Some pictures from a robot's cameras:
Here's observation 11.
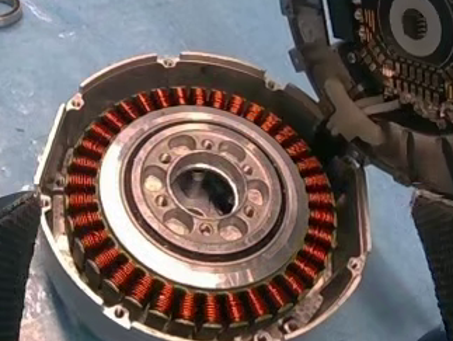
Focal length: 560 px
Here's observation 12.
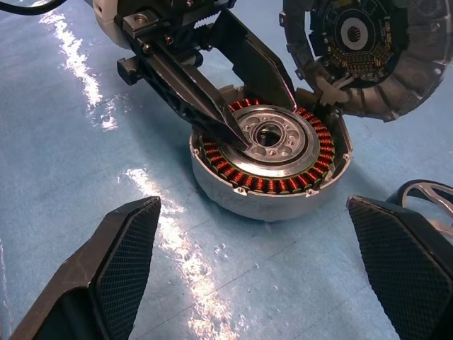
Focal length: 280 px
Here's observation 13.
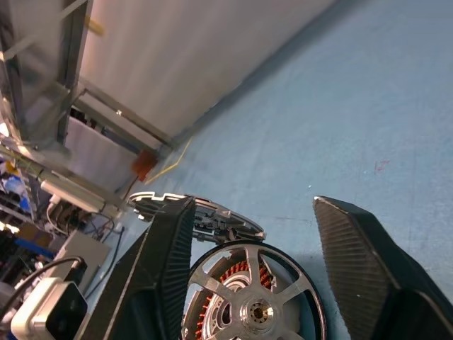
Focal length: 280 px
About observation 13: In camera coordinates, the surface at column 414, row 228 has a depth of 6.4 inches.
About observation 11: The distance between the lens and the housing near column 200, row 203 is 6.3 inches.
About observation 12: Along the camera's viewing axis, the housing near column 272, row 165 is 6.0 inches out.
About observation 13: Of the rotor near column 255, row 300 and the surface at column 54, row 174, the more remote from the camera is the surface at column 54, row 174.
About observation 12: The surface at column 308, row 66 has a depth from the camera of 6.4 inches.
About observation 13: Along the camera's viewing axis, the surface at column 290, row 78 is 18.7 inches out.
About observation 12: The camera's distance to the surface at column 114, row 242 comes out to 2.7 inches.
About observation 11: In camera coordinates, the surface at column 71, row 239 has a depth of 5.6 inches.
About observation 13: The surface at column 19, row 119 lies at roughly 30.2 inches from the camera.
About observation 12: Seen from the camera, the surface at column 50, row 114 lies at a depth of 8.5 inches.
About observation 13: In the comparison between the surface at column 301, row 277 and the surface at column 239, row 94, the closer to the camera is the surface at column 301, row 277.
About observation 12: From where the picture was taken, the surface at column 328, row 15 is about 5.4 inches away.
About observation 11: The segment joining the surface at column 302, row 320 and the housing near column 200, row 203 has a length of 1.7 inches.
